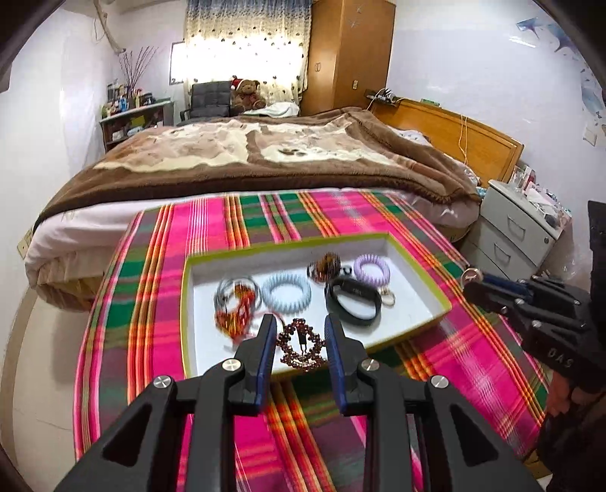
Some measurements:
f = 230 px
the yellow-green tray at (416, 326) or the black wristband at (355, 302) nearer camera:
The yellow-green tray
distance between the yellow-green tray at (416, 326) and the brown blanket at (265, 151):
0.90 m
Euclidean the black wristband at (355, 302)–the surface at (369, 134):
1.44 m
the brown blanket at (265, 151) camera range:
0.89 m
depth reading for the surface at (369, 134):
1.33 m
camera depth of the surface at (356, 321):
0.23 m
